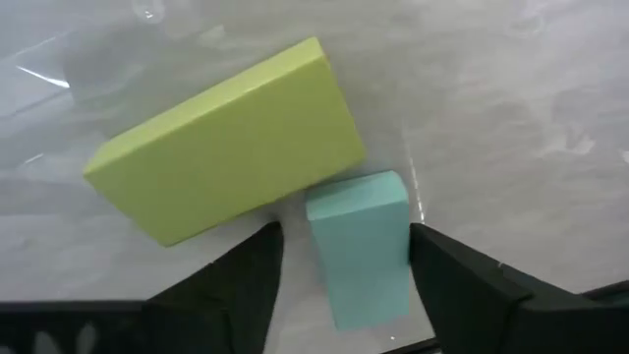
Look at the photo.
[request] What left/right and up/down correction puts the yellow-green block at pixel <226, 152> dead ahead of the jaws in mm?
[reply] left by 31, then up by 36
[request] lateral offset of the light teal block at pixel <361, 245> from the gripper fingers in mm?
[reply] right by 3
